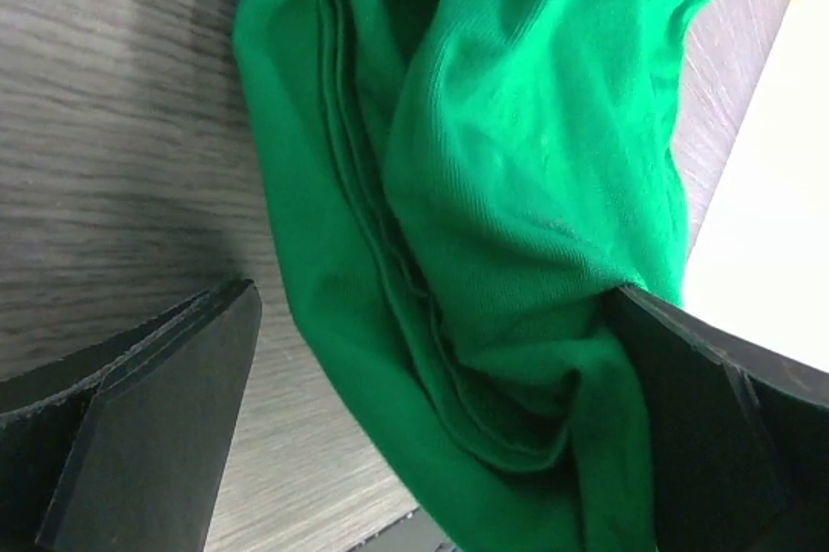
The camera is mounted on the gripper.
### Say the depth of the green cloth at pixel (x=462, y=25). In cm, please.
The camera is 12.6 cm from the green cloth.

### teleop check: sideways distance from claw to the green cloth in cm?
0.8 cm to the right, roughly.

